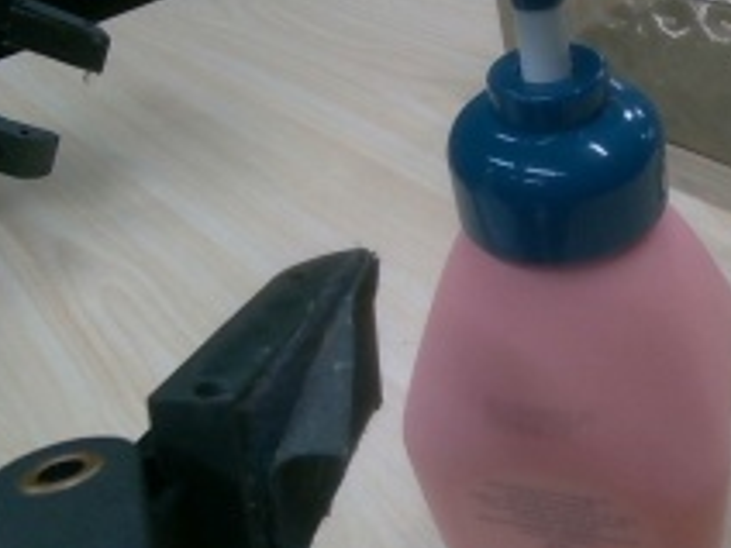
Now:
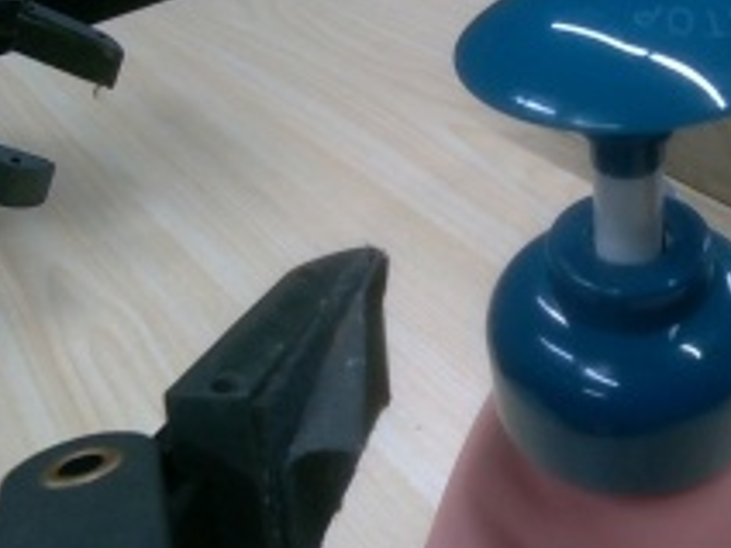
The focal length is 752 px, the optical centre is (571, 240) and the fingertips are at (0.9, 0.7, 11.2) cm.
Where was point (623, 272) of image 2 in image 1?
[543, 87]
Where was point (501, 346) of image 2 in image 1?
[460, 162]
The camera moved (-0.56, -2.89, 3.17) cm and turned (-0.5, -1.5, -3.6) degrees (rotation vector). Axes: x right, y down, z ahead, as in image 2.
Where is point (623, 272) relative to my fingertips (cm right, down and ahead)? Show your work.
Match in image 1: (543, 87)
Lens distortion: small
With the camera's turn undone = (543, 87) rotated by (0.5, 1.5, 3.6) degrees = (573, 79)
Shift in y = 79 − 272 = -193 px
Pixels from centre = 79 − 240 = -161 px
Depth = (focal length × move down − pixels from centre × move ahead) ÷ shift = (752 × (-2.89) − (-161) × 3.17) ÷ (-193) = (-2173.28 − (-510.37)) ÷ (-193) = -1662.91 ÷ (-193) = 8.6 cm
Right of the camera = (x − centre x) × depth ÷ focal length = (623 − 571) × 8.6 ÷ 752 = 0.6 cm
Down from the camera = (y − centre y) × depth ÷ focal length = (272 − 240) × 8.6 ÷ 752 = 0.4 cm
From the fingertips = (right, down, depth) − fingertips = (0.6, 0.4, 8.6) − (0.9, 0.7, 11.2) = (-0.3, -0.3, -2.6) cm
Between the fingers? maybe
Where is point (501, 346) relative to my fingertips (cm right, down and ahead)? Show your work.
Match in image 1: (460, 162)
Lens distortion: small
With the camera's turn undone = (460, 162) rotated by (0.5, 1.5, 3.6) degrees = (485, 149)
Shift in y = 149 − 346 = -197 px
Pixels from centre = 149 − 240 = -91 px
Depth = (focal length × move down − pixels from centre × move ahead) ÷ shift = (752 × (-2.89) − (-91) × 3.17) ÷ (-197) = (-2173.28 − (-288.47)) ÷ (-197) = -1884.81 ÷ (-197) = 9.6 cm
Right of the camera = (x − centre x) × depth ÷ focal length = (501 − 571) × 9.6 ÷ 752 = -0.9 cm
Down from the camera = (y − centre y) × depth ÷ focal length = (346 − 240) × 9.6 ÷ 752 = 1.4 cm
From the fingertips = (right, down, depth) − fingertips = (-0.9, 1.4, 9.6) − (0.9, 0.7, 11.2) = (-1.8, 0.7, -1.6) cm
Between the fingers? yes
